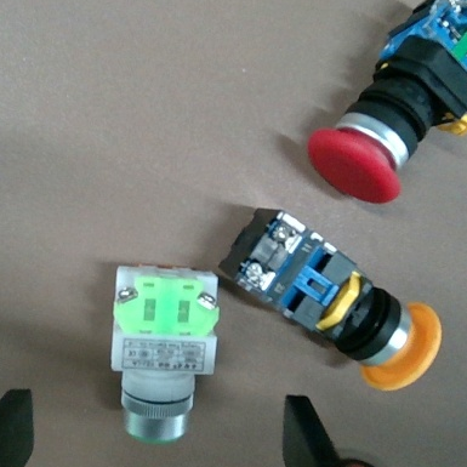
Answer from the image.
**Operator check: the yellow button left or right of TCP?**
Right

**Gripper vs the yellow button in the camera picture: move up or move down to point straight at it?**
Up

